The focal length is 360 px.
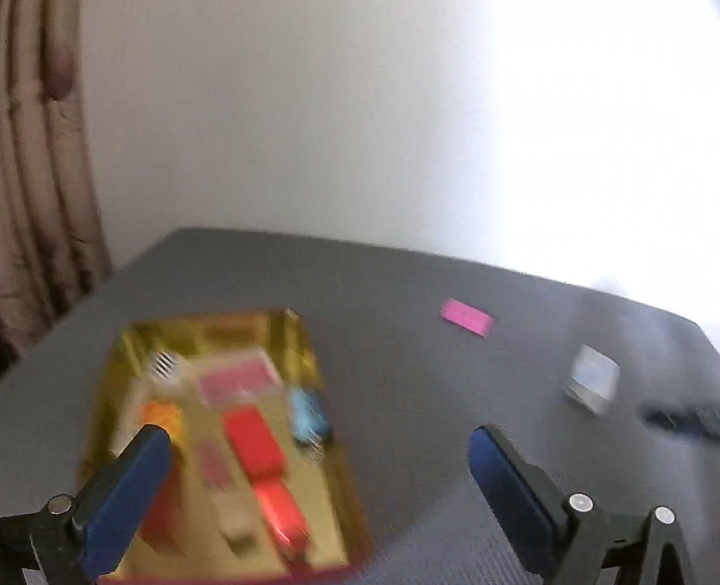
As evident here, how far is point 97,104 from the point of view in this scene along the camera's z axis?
1.722ft

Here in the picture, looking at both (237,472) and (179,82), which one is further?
(179,82)

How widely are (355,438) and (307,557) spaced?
0.380 feet

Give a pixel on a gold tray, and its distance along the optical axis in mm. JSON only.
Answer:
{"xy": [306, 349], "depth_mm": 305}

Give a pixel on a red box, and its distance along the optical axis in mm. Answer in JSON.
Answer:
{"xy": [253, 441], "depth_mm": 244}

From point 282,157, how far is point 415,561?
0.60 meters

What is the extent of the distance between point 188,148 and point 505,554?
745 millimetres

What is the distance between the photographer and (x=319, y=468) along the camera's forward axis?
0.25 m

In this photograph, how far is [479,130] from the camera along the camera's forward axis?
521 mm

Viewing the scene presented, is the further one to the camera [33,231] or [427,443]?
[33,231]

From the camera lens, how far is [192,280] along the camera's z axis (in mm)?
481

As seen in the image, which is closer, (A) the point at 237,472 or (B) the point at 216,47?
(A) the point at 237,472

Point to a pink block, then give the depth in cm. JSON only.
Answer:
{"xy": [465, 318], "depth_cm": 45.0}

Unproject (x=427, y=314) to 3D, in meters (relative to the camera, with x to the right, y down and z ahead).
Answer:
(0.089, 0.028, 0.464)

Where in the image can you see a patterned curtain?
(5,164)

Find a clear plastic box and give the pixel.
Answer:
(593,386)

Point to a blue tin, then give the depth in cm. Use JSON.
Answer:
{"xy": [307, 415], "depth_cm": 25.9}

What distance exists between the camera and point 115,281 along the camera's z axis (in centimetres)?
46.0

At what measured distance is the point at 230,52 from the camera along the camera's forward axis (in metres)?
0.48

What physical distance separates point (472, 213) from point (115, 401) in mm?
583

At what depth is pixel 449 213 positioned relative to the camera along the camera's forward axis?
1.962 feet

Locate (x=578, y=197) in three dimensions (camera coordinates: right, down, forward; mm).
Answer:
(399, -179, 543)

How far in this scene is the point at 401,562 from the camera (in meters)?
0.20
